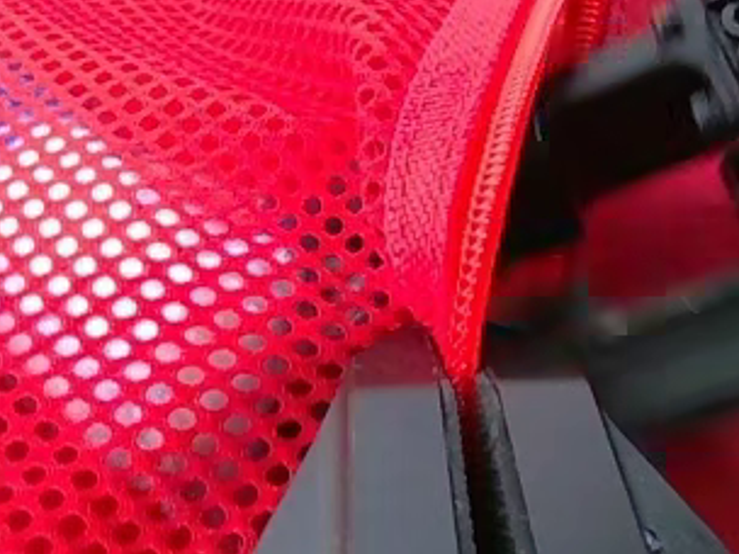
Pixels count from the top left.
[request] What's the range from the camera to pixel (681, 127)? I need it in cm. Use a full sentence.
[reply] Measured from the camera, pixel (681, 127) is 12.2 cm away.
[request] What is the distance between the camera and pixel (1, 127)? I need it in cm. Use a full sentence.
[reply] The scene depth at pixel (1, 127) is 13.5 cm.
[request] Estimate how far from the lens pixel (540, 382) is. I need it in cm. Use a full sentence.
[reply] The scene depth at pixel (540, 382) is 7.9 cm.
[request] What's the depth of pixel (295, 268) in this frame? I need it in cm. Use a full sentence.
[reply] In camera coordinates, pixel (295, 268) has a depth of 11.7 cm.
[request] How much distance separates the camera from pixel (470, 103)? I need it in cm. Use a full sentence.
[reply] Pixel (470, 103) lies at roughly 10.9 cm from the camera.
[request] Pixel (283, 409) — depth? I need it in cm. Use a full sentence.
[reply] The camera sees pixel (283, 409) at a depth of 11.0 cm.
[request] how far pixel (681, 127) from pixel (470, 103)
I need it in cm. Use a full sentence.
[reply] From pixel (681, 127) to pixel (470, 103) it is 3.1 cm.
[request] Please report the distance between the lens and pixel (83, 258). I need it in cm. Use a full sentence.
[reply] The camera sees pixel (83, 258) at a depth of 12.1 cm.
